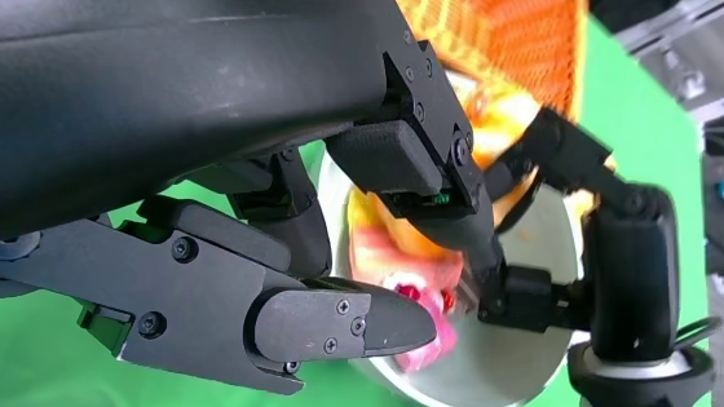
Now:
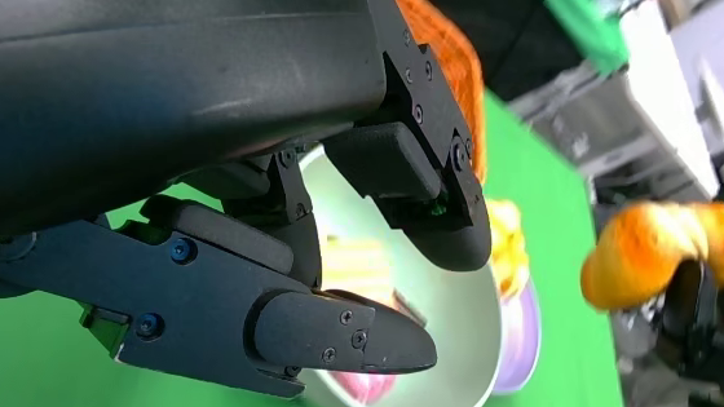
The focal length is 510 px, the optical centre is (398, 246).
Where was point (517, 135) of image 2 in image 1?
[625, 68]
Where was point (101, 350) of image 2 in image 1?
hidden
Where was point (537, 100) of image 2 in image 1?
[649, 31]
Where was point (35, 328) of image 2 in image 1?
hidden
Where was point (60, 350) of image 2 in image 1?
hidden
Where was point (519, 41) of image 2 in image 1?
out of view
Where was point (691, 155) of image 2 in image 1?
out of view
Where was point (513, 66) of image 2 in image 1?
out of view
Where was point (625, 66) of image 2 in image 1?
out of view
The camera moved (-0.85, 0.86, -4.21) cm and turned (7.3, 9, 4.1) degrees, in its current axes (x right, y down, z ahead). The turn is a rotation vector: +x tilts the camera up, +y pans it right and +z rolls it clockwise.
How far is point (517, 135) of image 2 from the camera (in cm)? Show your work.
Same point in image 1: (625, 68)
Lens distortion: small
Corrected for the turn = (625, 68) rotated by (-7.3, -9, -4.1) degrees = (519, 134)
Shift in x = 519 - 517 = 2 px, too small to triangulate
Depth ≈ 75.9 cm
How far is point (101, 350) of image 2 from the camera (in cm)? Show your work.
Same point in image 1: hidden, so can't triangulate
Depth ≈ 28.6 cm
